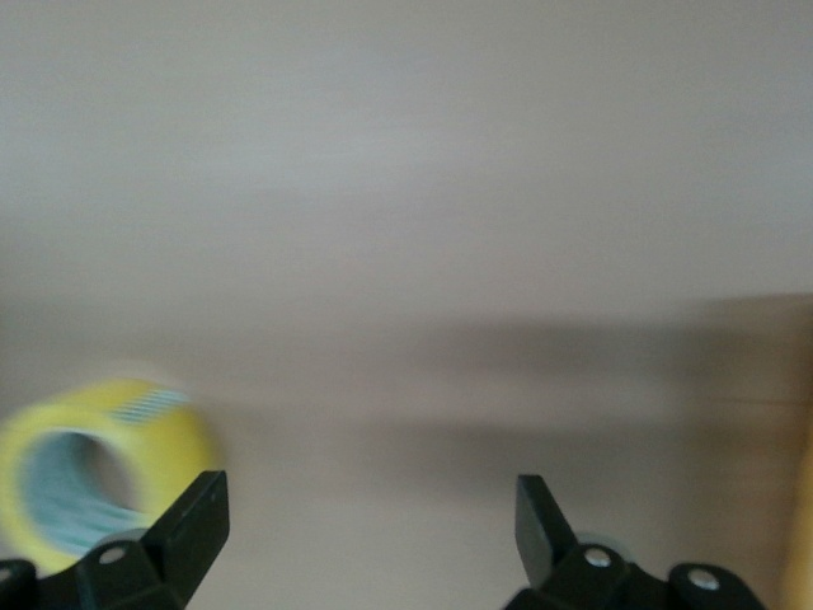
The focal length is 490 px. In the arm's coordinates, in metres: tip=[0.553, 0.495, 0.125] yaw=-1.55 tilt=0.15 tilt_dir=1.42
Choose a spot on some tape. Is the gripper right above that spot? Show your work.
Tape: at (57, 511)
Where the gripper would land: (423, 386)
Offset right in the picture ≈ -0.232 m
Offset up in the picture ≈ -0.080 m
Picture right, in the arm's axes = (cos(yaw), sin(yaw)) = (cos(-1.55), sin(-1.55)) = (0.021, -1.000)
Picture up, in the arm's axes = (-sin(yaw), cos(yaw)) = (1.000, 0.021)
Move = offset right × picture right + offset up × picture up = -0.232 × (0.021, -1.000) + (-0.080) × (1.000, 0.021) = (-0.085, 0.230) m
New position = tip + move = (0.553, 0.495) + (-0.085, 0.230) = (0.468, 0.725) m
Distance to move = √((-0.085)² + 0.230²) = 0.245 m
Lined up (within 0.02 m)? 0.245 ≥ 0.02, so no
